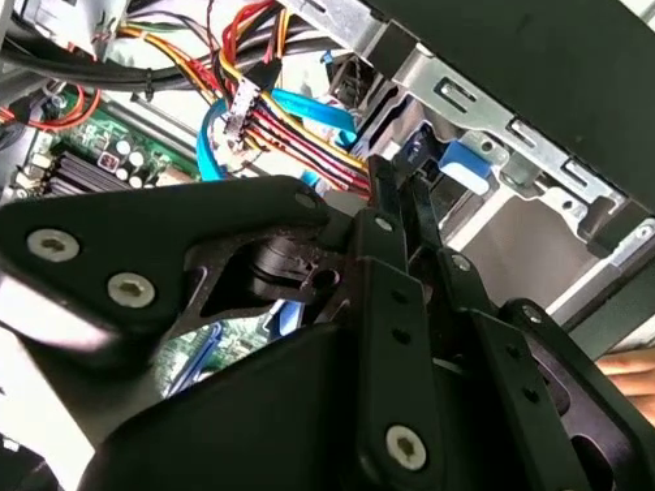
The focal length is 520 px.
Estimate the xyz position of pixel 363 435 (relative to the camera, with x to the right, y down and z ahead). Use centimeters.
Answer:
(0.5, 2.3, 6.4)

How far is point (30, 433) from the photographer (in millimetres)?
75

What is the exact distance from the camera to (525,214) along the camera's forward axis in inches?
10.16

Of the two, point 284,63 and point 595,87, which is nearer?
point 595,87

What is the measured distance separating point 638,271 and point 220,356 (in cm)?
31.6

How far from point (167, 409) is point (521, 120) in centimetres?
12.0

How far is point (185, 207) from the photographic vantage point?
9.3 centimetres

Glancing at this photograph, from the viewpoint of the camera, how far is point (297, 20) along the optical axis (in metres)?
0.221

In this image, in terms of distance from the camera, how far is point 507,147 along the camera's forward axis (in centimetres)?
15.9

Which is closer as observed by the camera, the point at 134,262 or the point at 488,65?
the point at 134,262

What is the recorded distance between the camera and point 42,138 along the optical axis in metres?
0.312

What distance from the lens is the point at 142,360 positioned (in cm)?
7.2

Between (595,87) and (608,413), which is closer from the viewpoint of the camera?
(608,413)

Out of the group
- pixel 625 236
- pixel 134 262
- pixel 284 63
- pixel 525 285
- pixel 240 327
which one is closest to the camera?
pixel 134 262

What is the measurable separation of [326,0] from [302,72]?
176mm

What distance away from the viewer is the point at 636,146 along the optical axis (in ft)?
0.454

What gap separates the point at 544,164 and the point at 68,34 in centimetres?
21.9

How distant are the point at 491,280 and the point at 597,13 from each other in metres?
0.158

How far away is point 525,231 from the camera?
250 millimetres

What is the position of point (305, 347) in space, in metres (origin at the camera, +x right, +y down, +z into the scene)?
(-0.003, 0.016, 0.084)

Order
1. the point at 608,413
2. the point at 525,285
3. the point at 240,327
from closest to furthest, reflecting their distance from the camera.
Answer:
the point at 608,413, the point at 525,285, the point at 240,327

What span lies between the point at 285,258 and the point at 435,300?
0.036 metres

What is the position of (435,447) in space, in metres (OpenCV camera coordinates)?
(0.014, 0.026, 0.067)
